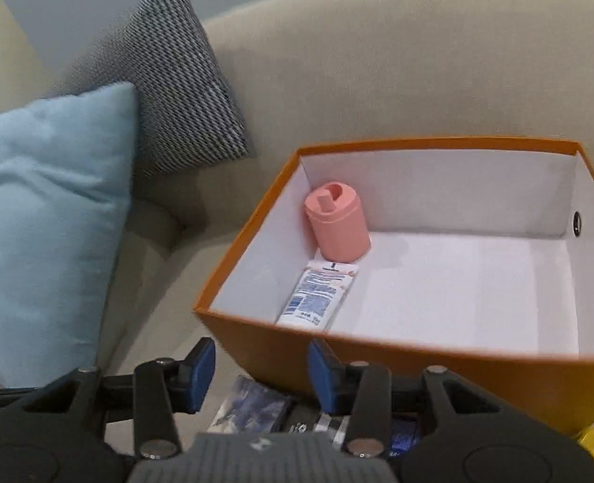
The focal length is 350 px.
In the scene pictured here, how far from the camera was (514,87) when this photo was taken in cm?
26.8

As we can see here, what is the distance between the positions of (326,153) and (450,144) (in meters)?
0.12

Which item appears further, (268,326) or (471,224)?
(471,224)

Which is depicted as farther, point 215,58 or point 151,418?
point 215,58

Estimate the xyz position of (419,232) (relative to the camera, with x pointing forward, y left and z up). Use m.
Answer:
(0.351, -0.127, 0.011)

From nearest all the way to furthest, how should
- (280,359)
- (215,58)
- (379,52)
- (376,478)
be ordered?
(376,478) → (280,359) → (379,52) → (215,58)

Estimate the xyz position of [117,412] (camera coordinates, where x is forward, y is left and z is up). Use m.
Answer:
(0.077, 0.048, -0.046)

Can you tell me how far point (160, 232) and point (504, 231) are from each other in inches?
19.26

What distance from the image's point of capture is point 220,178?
18.52 inches

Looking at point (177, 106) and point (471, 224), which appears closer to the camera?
point (471, 224)

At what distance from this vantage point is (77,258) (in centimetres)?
33.3

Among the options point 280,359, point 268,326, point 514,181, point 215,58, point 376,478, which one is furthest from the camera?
point 215,58

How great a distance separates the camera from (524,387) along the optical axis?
0.424 feet

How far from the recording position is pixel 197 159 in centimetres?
41.5

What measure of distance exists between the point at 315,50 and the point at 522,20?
0.739 ft

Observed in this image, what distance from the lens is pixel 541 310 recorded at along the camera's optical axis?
0.24 meters

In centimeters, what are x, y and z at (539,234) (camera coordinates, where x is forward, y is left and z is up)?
(28.6, -24.0, 1.1)

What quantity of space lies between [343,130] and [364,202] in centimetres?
8.5

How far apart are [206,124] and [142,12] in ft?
0.52

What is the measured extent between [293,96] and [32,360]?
42.7cm

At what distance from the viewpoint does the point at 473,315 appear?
0.862 feet

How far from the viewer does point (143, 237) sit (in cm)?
52.6

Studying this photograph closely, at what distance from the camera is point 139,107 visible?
0.37 meters
